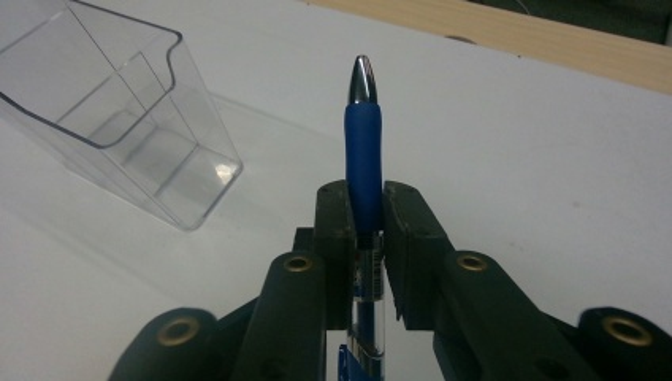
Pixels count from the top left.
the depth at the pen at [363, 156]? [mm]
96 mm
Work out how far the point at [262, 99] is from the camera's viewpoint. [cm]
27.4 cm
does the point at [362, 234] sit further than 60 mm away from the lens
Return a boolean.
true
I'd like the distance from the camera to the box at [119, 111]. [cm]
23.4 cm
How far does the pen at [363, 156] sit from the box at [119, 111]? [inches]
8.3 in
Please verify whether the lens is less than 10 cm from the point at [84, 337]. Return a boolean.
false
